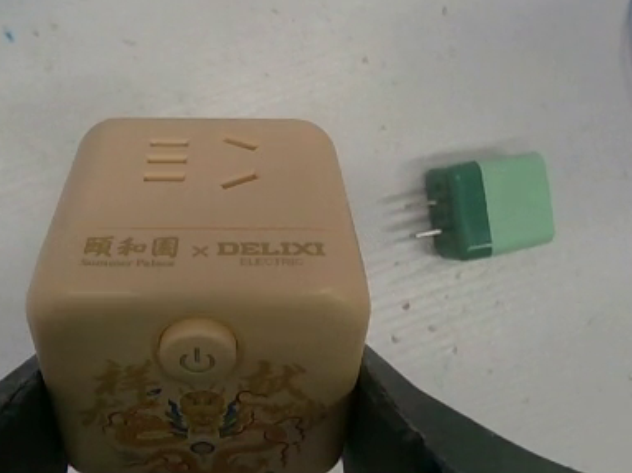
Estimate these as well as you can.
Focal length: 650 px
distance camera the spot at pixel x=109, y=272
Give it in cm. A rough figure will do.
=> 10 cm
Between the spot at pixel x=598, y=256 and the spot at pixel x=469, y=315, what's the distance, in cm? A rough figure will do.
=> 7 cm
How far back from the lens is the spot at pixel x=317, y=376, in cm? A rough figure will do.
=> 11 cm
Is the spot at pixel x=598, y=256 in excess of 24 cm from the lens? (yes/no)
=> Yes
I'd like the distance from the camera to the spot at pixel x=12, y=376. Give it in cm. A rough figure will do.
=> 11 cm
Estimate how far from the lens the spot at pixel x=502, y=394 is. Give it in cm. A rough figure will do.
=> 31 cm
what is distance of the spot at pixel x=469, y=315 to the camera
Give it in cm. A rough figure will do.
=> 30 cm
From this vantage point, how far off is the spot at pixel x=213, y=195, in cm? A rough figure will do.
=> 11 cm
